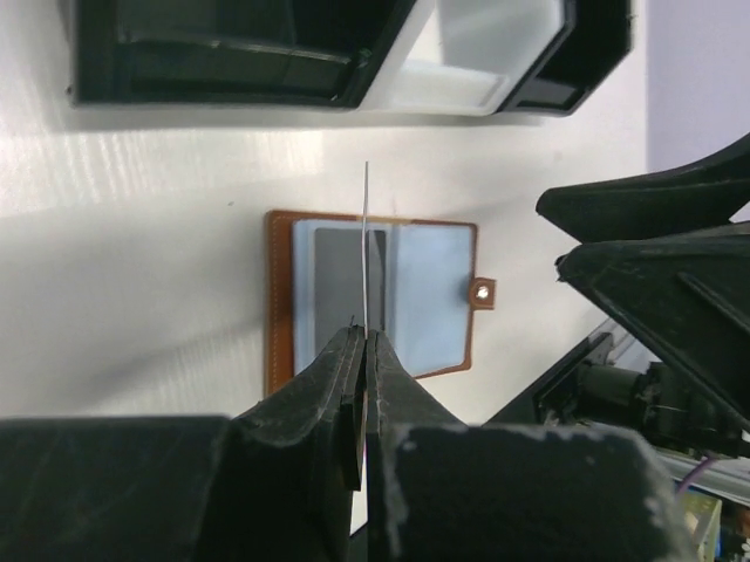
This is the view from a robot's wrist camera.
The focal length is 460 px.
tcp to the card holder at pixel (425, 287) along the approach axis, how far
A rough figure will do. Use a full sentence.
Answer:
The forward distance from the fingertips along the gripper's axis to the card holder is 11 cm.
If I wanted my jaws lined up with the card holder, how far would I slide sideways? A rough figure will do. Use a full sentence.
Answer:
To line the gripper up with the card holder, it needs to move 3 cm to the right.
